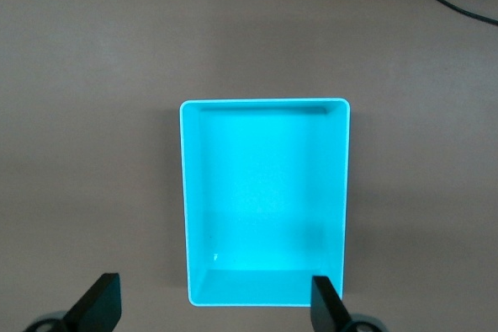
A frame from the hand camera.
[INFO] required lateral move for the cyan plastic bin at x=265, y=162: Right.
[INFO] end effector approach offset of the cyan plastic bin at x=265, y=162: 409mm.
